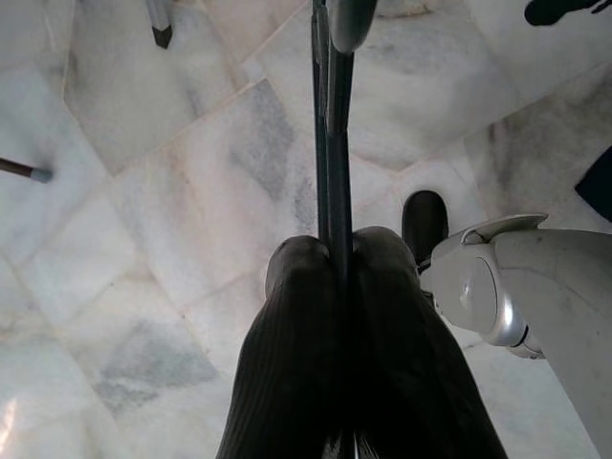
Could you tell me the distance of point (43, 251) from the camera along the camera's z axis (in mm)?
742

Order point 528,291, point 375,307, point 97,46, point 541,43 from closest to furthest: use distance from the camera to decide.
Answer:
1. point 375,307
2. point 528,291
3. point 541,43
4. point 97,46

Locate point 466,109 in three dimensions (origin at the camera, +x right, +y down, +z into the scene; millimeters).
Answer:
(240, -183, 597)

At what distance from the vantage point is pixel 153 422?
2.497 ft

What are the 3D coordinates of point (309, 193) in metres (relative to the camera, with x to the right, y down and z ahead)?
(-0.003, -0.057, 0.646)

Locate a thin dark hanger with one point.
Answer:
(325, 125)

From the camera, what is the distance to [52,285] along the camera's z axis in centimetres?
75.1

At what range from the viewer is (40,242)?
0.740 metres

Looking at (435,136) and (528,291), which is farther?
(435,136)

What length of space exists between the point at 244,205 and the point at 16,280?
1.652 ft

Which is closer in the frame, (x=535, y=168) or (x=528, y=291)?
(x=528, y=291)

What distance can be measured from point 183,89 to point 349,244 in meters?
0.660

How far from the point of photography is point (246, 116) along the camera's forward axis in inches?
25.38

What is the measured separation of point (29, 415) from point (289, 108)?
0.828 m

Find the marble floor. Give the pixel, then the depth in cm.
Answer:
(144,220), 69.7 cm

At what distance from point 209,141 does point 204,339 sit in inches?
14.14

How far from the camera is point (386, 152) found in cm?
62.0

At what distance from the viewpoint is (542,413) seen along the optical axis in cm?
63.0

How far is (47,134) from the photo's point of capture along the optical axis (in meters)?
0.704
